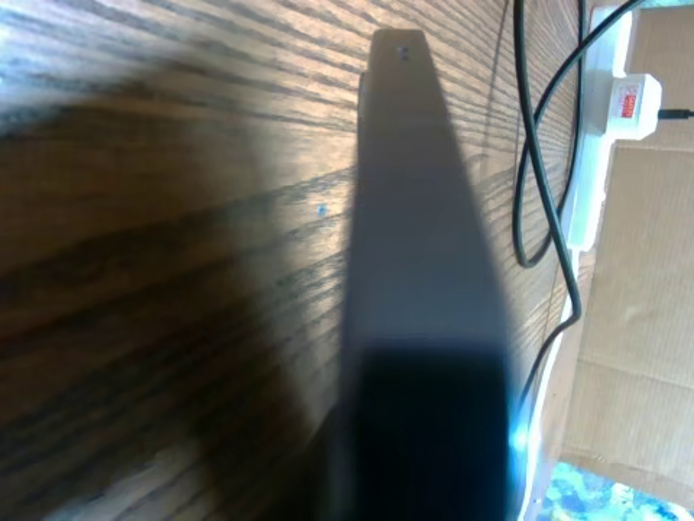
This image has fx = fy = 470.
At what distance from the camera does pixel (558, 193) appear in millimeters? 387
How far away does pixel (636, 68) sit from the point where this was shot in millimeters? 728
distance from pixel (263, 157) to pixel (100, 378) in millimeters? 52
What's the depth to pixel (683, 197) in millimeters? 716
Please report the distance between the lens and pixel (100, 378). Answer in millimeters. 78
Give me the depth of pixel (263, 157). Answer in millimeters. 100
For this image, determine the depth of pixel (266, 23). Answer in millimeters. 94
distance camera pixel (256, 378)
Answer in millimeters. 110
